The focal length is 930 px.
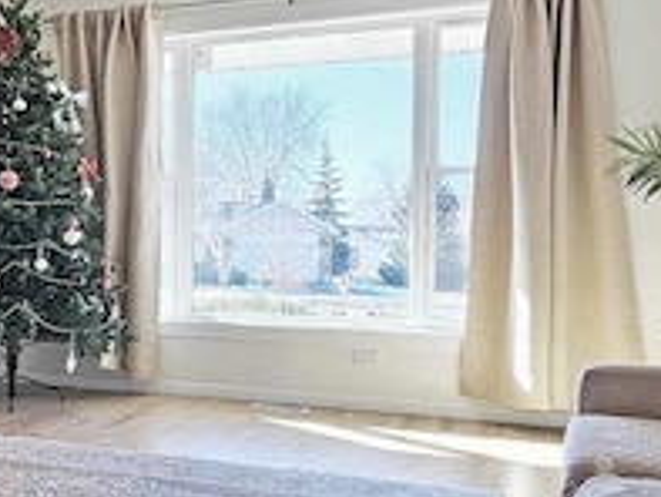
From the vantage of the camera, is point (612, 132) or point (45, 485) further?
point (612, 132)

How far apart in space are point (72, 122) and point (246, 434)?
1965 mm

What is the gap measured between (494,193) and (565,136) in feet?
1.33

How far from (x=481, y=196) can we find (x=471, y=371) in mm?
869

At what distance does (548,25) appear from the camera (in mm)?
4827

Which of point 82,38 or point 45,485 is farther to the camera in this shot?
point 82,38

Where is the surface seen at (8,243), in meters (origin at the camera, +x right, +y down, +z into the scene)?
(-1.71, -0.03, 4.68)

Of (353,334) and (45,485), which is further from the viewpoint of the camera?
(353,334)

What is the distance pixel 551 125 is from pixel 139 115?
85.7 inches

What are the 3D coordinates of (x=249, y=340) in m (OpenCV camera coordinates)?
(-0.48, 0.53, 5.31)

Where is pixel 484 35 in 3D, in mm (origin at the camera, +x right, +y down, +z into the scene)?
(716, -1068, 5018)

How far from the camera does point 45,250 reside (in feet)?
15.6

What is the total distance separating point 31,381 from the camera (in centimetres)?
558

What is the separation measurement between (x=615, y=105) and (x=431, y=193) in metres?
0.93

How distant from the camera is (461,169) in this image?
512 centimetres

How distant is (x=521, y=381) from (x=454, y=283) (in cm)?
63

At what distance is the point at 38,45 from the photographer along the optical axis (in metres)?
5.08

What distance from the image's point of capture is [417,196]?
5153 mm

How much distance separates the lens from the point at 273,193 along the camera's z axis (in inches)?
212

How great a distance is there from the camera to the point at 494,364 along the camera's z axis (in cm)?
487

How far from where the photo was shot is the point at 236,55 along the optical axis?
5448 mm
